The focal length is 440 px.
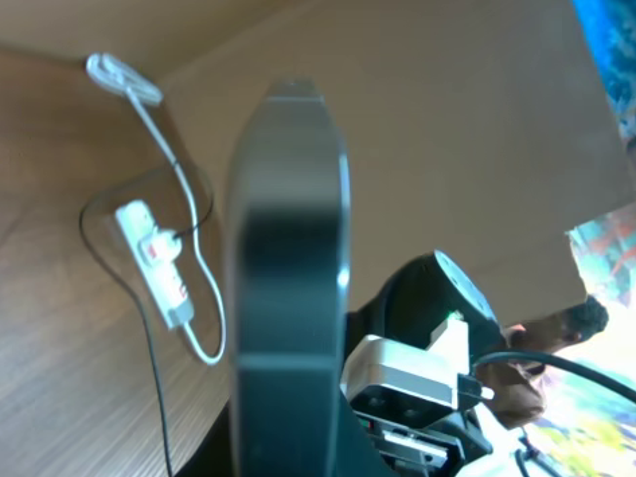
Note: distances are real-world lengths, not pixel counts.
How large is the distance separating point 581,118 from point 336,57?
18.07 inches

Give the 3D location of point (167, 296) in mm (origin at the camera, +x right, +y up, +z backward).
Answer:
(-232, -89, -658)

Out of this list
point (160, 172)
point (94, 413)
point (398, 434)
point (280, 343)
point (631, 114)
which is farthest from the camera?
point (631, 114)

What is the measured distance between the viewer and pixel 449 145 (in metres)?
0.848

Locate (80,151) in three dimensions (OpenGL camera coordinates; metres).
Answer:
(-0.345, 0.127, -0.611)

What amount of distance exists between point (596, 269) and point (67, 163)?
2.335 m

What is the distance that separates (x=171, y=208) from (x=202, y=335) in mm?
238

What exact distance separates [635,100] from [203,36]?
6.594ft

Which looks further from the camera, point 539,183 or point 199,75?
point 199,75

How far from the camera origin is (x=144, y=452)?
527 millimetres

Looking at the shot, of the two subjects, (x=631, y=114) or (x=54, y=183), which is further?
(x=631, y=114)

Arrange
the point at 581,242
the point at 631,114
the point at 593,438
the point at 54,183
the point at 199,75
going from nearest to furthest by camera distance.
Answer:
the point at 54,183
the point at 199,75
the point at 631,114
the point at 581,242
the point at 593,438

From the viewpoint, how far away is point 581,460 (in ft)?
7.961

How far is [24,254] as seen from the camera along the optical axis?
1.530 feet

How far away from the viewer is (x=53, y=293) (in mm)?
484

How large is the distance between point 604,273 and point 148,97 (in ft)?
7.255

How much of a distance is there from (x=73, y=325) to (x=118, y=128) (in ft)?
1.232

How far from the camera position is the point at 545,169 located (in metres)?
0.830

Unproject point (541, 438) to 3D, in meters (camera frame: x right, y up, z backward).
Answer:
(1.222, -1.101, -2.442)

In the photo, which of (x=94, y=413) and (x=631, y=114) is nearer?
(x=94, y=413)

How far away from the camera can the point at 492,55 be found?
0.806 m

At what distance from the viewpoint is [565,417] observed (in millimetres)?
2397

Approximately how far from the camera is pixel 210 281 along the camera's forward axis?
826 millimetres
